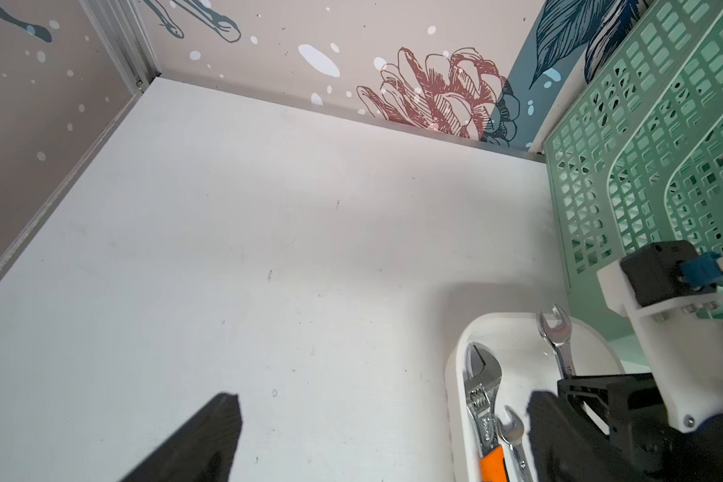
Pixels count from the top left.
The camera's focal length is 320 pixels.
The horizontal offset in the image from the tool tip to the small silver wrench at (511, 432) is 12.3 centimetres right.
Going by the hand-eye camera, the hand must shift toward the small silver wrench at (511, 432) down.
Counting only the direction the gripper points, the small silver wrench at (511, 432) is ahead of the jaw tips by 12.7 centimetres.
